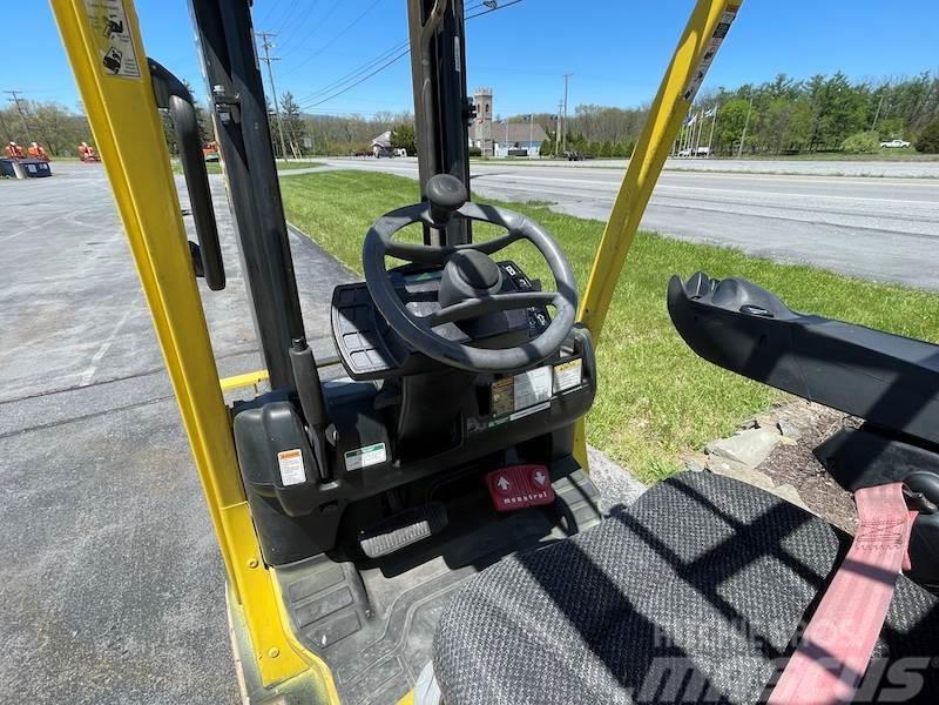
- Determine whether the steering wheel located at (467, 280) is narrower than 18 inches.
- Yes
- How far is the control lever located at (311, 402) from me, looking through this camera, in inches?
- 37.8 inches
